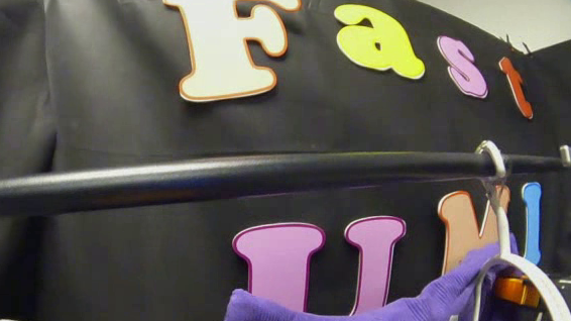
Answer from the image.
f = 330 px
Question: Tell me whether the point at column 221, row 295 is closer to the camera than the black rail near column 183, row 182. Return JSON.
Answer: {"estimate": false}

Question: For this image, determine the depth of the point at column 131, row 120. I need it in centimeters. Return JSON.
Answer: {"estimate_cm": 46.9}

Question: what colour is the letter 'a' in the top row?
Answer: Bright yellow

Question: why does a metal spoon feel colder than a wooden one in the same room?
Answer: Metal conducts heat away from your hand faster than wood does.

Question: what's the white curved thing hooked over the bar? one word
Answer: Hanger

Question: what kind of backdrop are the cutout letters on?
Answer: A plain black backdrop

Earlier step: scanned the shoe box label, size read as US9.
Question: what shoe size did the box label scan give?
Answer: US9

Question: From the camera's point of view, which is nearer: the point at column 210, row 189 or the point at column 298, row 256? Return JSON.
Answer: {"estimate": "point at column 210, row 189"}

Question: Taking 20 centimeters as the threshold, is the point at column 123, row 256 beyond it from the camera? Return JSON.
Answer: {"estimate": true}

